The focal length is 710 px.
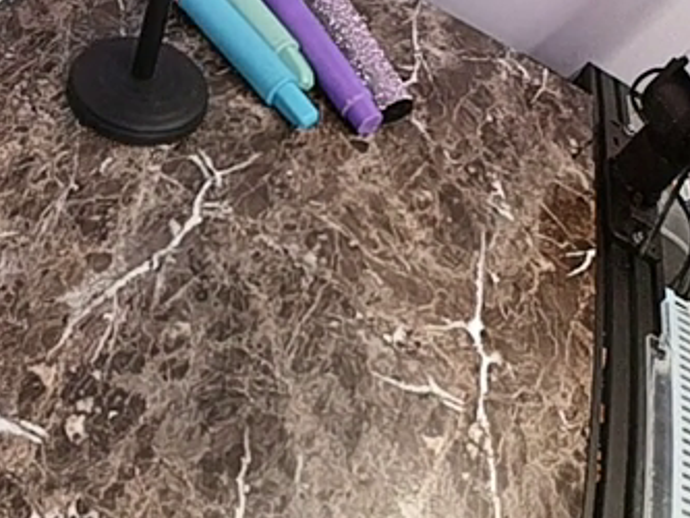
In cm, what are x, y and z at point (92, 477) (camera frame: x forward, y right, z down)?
(34.9, -13.2, 11.7)

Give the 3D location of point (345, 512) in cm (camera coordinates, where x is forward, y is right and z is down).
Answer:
(39.6, 0.2, 14.7)

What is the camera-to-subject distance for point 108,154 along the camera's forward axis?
474 millimetres

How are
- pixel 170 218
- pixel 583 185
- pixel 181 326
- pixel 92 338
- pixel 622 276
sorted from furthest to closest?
pixel 583 185 > pixel 622 276 > pixel 170 218 > pixel 181 326 > pixel 92 338

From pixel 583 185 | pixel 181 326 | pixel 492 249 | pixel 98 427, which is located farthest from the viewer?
pixel 583 185

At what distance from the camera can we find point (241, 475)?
385 millimetres

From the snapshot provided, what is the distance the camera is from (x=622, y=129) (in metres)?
0.78

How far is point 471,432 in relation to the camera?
0.46 m

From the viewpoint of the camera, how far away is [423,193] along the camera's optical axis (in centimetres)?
57.8

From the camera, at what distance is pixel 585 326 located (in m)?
0.57

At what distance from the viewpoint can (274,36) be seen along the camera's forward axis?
58.0 centimetres

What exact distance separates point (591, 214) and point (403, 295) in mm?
259

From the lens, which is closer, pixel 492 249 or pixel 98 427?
pixel 98 427

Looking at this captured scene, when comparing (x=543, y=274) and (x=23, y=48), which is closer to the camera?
(x=23, y=48)

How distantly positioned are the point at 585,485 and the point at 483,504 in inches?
3.65

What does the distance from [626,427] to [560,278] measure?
0.14 metres

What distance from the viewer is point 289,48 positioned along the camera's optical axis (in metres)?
0.58

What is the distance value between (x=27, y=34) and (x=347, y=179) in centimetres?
28.2

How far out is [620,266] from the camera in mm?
632

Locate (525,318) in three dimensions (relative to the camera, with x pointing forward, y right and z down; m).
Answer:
(0.545, 0.141, 0.046)

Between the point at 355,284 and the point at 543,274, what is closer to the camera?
the point at 355,284

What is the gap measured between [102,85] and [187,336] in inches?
7.95

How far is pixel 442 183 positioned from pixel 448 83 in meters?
0.15
